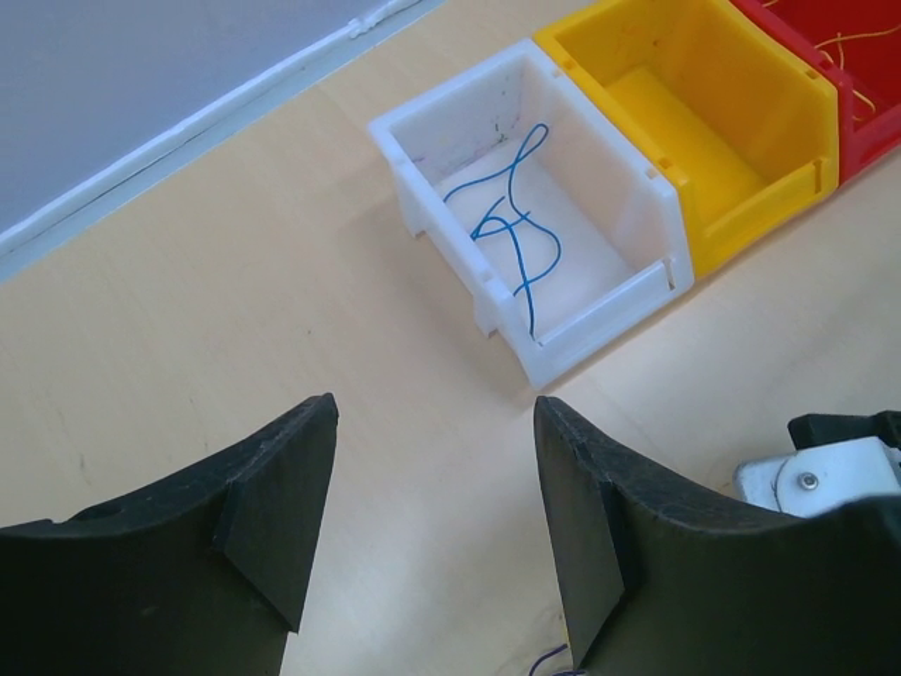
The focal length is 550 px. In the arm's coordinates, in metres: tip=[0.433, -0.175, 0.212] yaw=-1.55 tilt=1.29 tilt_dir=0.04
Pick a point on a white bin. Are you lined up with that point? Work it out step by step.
White bin: at (586, 186)
Spot straight below the gripper: (465, 496)
Gap right in the image ≈ 0.082 m
Gap up in the image ≈ 0.186 m
Image right, in the arm's axes = (cos(yaw), sin(yaw)) = (cos(-1.55), sin(-1.55)) = (0.021, -1.000)
Image up, in the arm's axes = (-sin(yaw), cos(yaw)) = (1.000, 0.021)
Move = gap right · image right + gap up · image up = 0.082 · (0.021, -1.000) + 0.186 · (1.000, 0.021) = (0.188, -0.078) m
New position = tip + move = (0.433, -0.175) + (0.188, -0.078) = (0.621, -0.253) m
Distance to move = √(0.188² + (-0.078)²) = 0.204 m
Lined up (within 0.02 m)? 0.204 ≥ 0.02, so no
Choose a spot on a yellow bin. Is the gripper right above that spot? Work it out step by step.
Yellow bin: at (736, 120)
Spot straight below the gripper: (465, 496)
Gap right in the image ≈ 0.190 m
Gap up in the image ≈ 0.240 m
Image right, in the arm's axes = (cos(yaw), sin(yaw)) = (cos(-1.55), sin(-1.55)) = (0.021, -1.000)
Image up, in the arm's axes = (-sin(yaw), cos(yaw)) = (1.000, 0.021)
Move = gap right · image right + gap up · image up = 0.190 · (0.021, -1.000) + 0.240 · (1.000, 0.021) = (0.244, -0.185) m
New position = tip + move = (0.433, -0.175) + (0.244, -0.185) = (0.677, -0.360) m
Distance to move = √(0.244² + (-0.185)²) = 0.306 m
Lined up (within 0.02 m)? 0.306 ≥ 0.02, so no
